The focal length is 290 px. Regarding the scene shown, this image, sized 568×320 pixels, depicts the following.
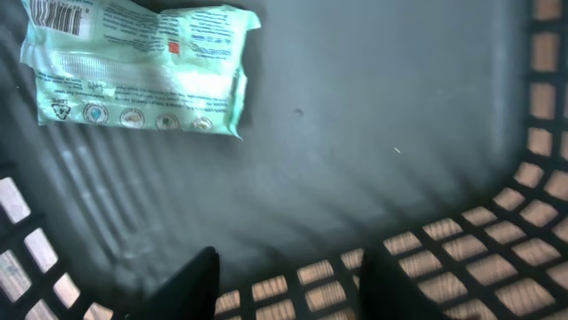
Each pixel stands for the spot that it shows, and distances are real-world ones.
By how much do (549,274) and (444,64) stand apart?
0.158 m

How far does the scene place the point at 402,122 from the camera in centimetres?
23.0

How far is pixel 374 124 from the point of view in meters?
0.226

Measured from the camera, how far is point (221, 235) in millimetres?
226

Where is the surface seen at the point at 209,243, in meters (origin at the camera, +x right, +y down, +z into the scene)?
(-0.060, 0.064, 0.226)

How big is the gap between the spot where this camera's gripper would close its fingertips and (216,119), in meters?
0.123

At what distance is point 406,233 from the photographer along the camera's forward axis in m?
0.240

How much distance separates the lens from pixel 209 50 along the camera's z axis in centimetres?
17.9

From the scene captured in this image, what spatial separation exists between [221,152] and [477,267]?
7.68 inches

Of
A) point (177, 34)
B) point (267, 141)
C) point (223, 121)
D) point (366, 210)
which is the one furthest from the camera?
point (366, 210)

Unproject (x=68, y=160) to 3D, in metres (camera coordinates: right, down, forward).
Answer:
(-0.149, -0.001, 0.196)

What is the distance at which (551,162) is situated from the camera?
8.49 inches

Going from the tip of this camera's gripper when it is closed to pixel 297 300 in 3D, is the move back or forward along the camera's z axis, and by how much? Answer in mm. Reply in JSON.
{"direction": "forward", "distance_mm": 100}

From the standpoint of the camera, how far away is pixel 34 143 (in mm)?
189

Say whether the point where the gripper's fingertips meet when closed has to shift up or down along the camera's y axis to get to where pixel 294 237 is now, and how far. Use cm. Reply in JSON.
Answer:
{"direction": "down", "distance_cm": 2.9}

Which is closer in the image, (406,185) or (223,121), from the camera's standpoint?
(223,121)

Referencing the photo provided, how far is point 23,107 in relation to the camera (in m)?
0.183

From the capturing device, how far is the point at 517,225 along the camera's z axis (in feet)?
0.704

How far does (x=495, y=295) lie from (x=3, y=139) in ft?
1.046

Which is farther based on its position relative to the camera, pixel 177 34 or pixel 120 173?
pixel 120 173

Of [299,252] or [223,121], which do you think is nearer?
[223,121]

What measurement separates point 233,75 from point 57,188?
14.6cm

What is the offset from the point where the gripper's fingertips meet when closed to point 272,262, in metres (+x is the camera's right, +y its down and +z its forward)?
(-0.010, 0.047, 0.135)

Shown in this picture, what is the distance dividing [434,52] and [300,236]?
179 mm

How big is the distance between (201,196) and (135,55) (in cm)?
10.5

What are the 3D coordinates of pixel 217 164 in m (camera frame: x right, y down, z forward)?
(-0.050, 0.002, 0.214)

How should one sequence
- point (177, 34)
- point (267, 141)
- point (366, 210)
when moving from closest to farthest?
point (177, 34) → point (267, 141) → point (366, 210)
